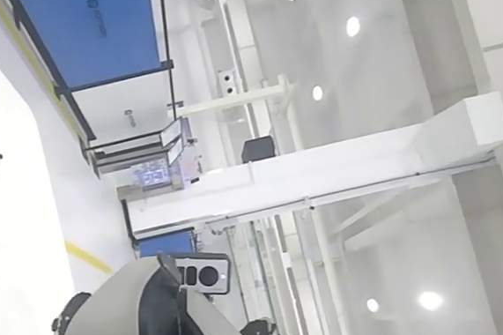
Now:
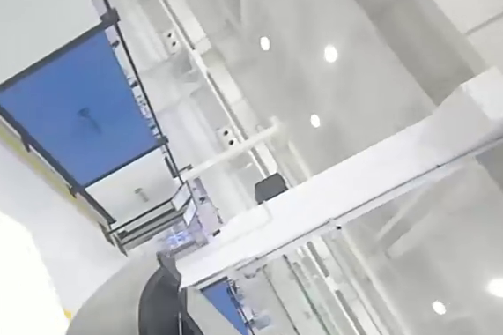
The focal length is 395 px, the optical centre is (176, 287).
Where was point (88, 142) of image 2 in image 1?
[88, 40]
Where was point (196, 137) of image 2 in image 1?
[195, 72]
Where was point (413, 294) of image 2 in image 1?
[355, 287]
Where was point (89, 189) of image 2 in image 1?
[76, 95]
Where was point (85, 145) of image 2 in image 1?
[84, 43]
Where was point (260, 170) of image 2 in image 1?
[250, 128]
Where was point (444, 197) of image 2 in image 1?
[409, 204]
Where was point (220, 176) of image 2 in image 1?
[209, 123]
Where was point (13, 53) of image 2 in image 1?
out of view
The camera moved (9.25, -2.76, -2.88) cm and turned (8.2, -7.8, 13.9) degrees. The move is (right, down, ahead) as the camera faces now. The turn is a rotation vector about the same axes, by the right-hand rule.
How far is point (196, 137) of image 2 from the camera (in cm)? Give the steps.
Same point in image 1: (195, 72)
Lens distortion: small
With the camera's turn undone = (195, 72) rotated by (-8.2, 7.8, -13.9) degrees = (203, 134)
Shift in x = 203 - 196 = 7 px, too small to triangulate
Depth by eye: about 497.6 cm
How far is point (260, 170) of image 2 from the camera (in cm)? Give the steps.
Same point in image 1: (250, 128)
Lens distortion: small
With the camera's turn undone = (250, 128) rotated by (-8.2, 7.8, -13.9) degrees = (268, 168)
Shift in x = 268 - 260 = 8 px, too small to triangulate
Depth by eye: about 501.1 cm
